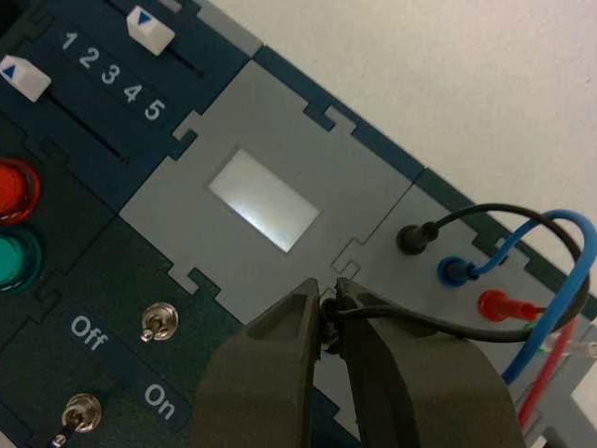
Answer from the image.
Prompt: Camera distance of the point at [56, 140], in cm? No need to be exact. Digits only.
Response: 19

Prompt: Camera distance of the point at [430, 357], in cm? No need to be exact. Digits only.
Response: 8

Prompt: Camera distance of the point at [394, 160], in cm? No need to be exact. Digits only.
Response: 18

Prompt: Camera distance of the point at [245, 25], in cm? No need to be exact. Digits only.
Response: 29

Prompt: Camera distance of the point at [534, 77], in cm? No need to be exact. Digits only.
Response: 27

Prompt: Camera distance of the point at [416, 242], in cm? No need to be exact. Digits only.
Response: 17

